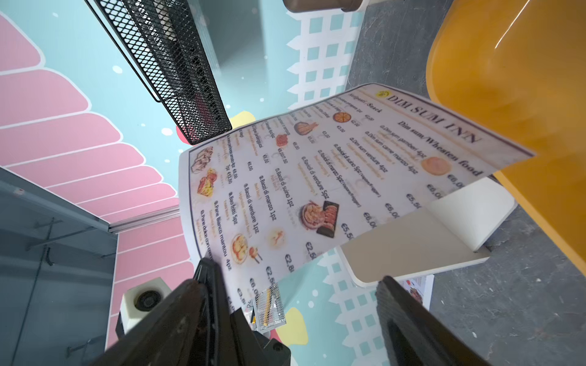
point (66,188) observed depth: 63 centimetres
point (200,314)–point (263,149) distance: 11 centimetres
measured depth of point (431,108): 14 centimetres
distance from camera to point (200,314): 9 centimetres
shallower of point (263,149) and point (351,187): point (351,187)
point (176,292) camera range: 9 centimetres
